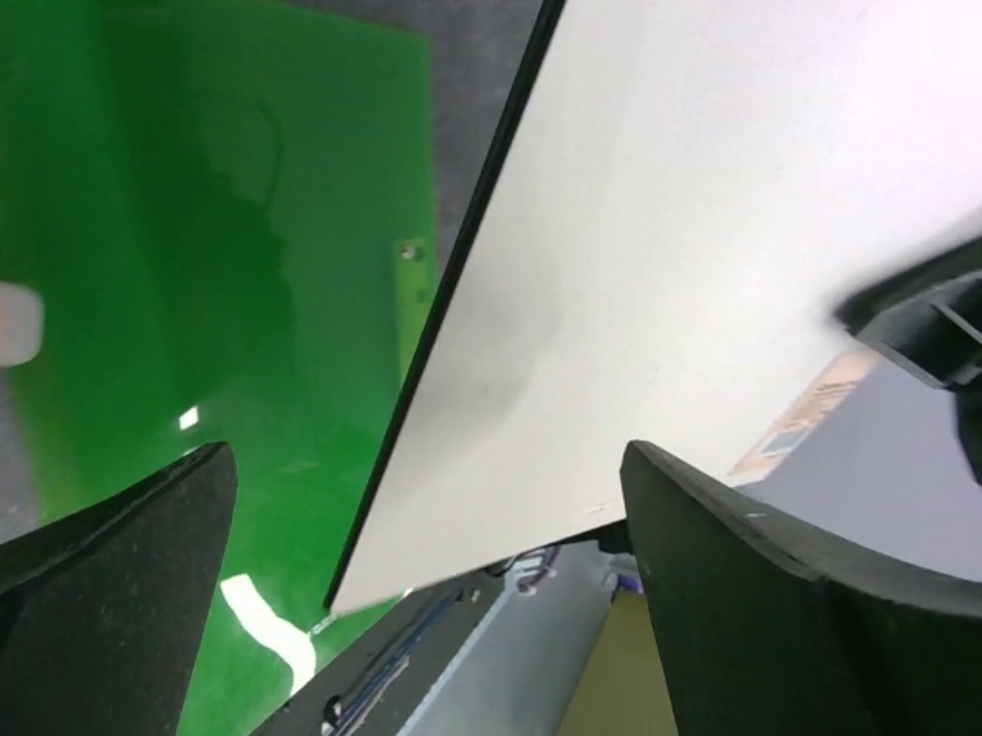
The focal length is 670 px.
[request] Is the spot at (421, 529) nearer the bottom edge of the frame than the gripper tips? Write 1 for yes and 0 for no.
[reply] 1
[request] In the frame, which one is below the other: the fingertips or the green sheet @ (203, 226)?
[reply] the fingertips
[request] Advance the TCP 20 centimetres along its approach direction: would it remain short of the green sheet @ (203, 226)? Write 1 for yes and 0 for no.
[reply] 0
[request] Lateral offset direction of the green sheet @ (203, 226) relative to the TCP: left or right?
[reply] left
